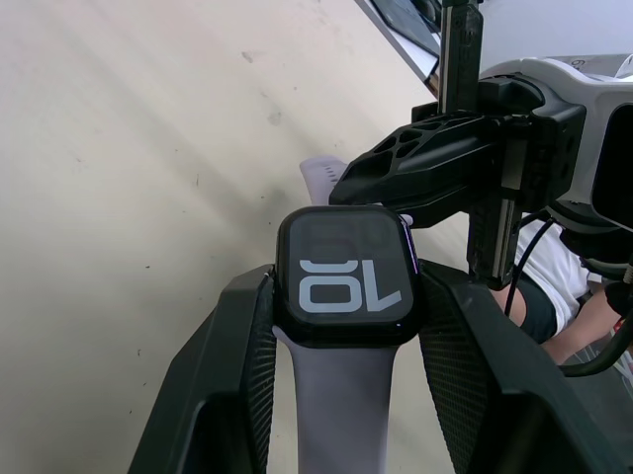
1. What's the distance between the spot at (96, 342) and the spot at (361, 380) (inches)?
3.1 in
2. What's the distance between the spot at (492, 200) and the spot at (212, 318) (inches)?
4.7 in
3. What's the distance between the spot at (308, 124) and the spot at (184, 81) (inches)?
3.5 in
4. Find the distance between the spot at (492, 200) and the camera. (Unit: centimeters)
14.9 cm
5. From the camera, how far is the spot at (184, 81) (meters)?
0.197 m
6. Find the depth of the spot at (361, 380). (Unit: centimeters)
8.6 cm
